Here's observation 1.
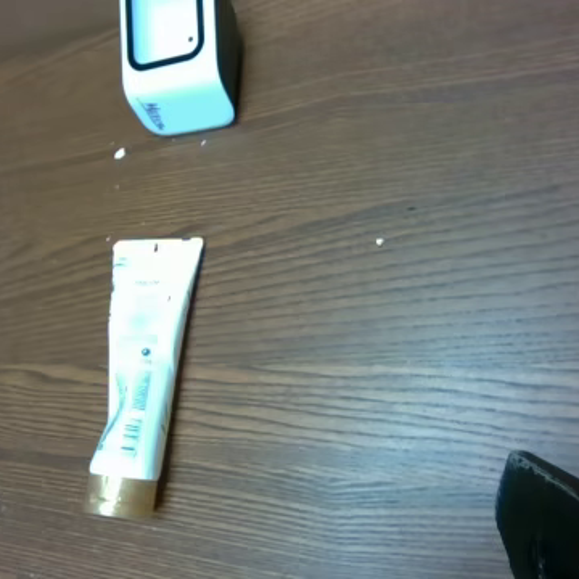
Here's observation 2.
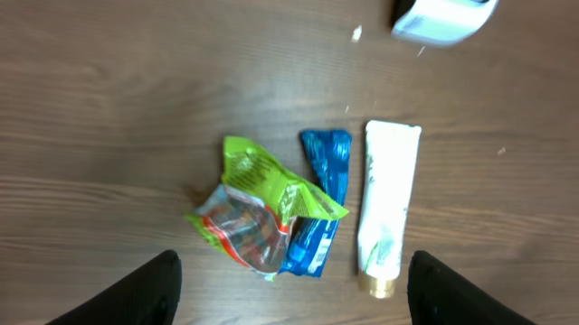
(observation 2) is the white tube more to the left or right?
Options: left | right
right
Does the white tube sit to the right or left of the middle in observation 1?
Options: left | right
left
